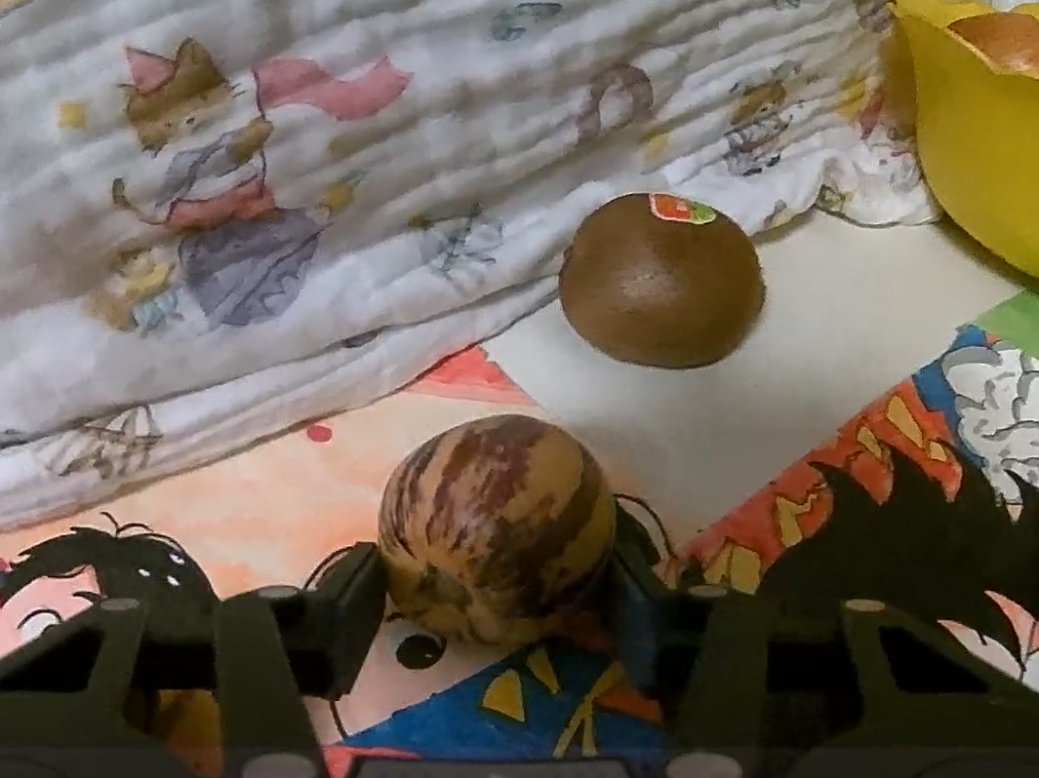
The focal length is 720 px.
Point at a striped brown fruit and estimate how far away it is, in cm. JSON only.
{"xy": [498, 518], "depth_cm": 13.0}
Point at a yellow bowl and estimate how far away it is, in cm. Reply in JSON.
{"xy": [997, 135], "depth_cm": 21.2}
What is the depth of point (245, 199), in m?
0.17
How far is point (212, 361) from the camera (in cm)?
18.3
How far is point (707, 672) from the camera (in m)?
0.08
